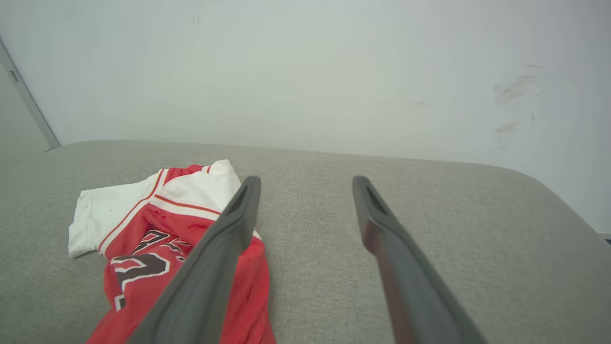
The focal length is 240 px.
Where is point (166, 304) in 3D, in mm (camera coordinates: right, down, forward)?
(-34, 34, 57)

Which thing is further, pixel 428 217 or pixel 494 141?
pixel 494 141

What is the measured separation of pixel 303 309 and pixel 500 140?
644 mm

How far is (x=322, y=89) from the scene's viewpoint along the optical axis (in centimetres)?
58.5

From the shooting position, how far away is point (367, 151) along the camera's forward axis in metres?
0.651

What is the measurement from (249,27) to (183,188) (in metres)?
0.432

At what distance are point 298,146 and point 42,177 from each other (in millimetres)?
551

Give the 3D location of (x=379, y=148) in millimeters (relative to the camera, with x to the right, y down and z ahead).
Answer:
(208, -58, 639)

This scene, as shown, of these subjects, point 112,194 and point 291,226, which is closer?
point 291,226

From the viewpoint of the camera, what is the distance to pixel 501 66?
1.616 feet

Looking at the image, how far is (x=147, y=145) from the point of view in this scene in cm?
53.9

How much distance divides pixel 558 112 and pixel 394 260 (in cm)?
74.4

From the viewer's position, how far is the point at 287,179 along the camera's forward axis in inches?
15.31

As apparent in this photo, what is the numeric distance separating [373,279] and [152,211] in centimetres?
26.8

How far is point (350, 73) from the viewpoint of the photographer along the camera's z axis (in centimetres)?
55.4

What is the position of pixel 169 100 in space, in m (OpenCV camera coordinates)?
(-0.392, -0.201, 0.675)

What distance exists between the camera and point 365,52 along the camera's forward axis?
527mm

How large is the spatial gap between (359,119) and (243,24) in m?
0.360

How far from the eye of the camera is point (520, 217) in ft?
1.040

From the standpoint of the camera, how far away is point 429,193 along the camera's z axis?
0.360m

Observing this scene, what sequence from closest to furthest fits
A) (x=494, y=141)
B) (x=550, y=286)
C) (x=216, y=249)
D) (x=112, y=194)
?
(x=216, y=249)
(x=550, y=286)
(x=112, y=194)
(x=494, y=141)

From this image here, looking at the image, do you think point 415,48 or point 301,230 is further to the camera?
point 415,48

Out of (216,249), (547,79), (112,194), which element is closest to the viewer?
(216,249)
